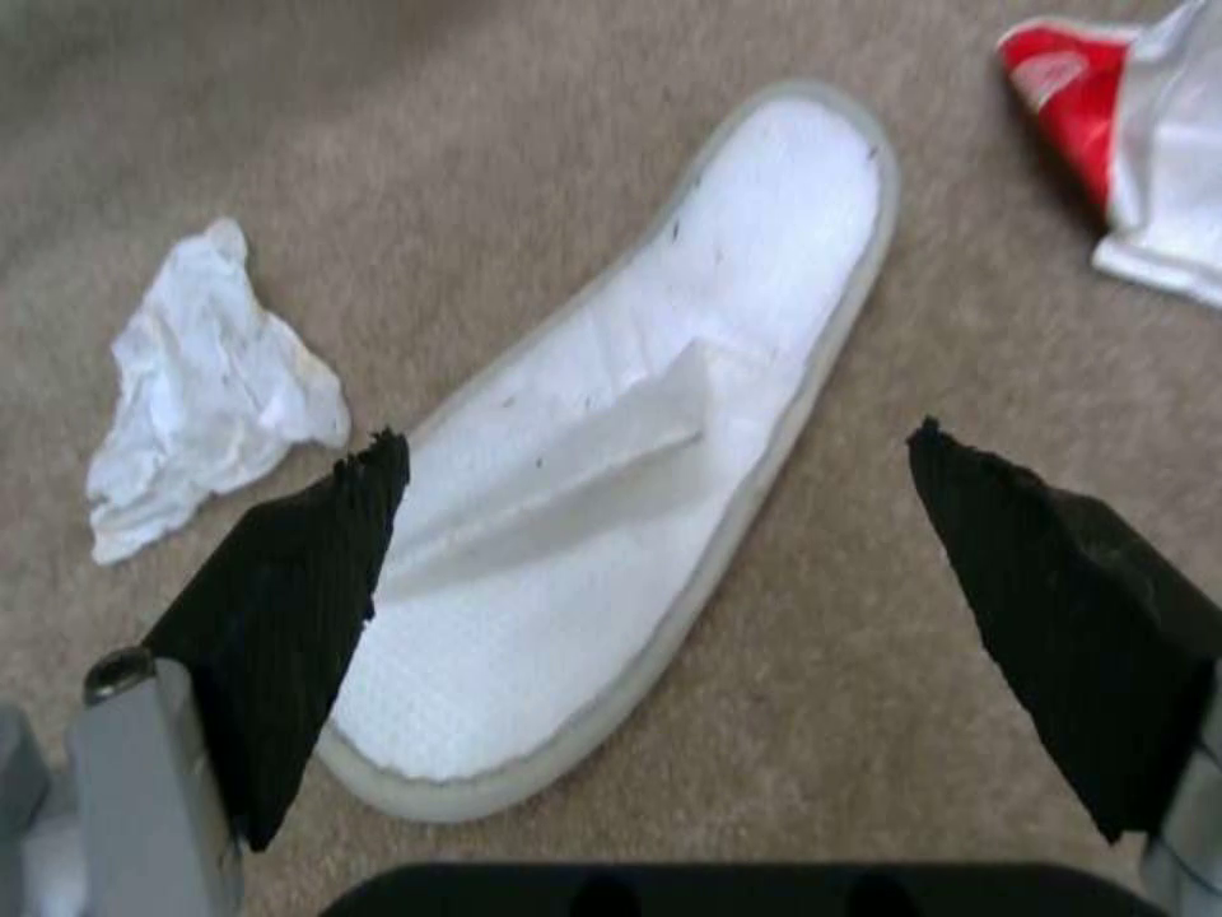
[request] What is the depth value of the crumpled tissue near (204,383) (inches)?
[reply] approx. 9.7 in
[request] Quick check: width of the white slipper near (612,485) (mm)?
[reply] approx. 106 mm
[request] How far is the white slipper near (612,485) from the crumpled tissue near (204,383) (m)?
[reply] approx. 0.174 m
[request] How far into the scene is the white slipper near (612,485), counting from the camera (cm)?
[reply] approx. 19.2 cm
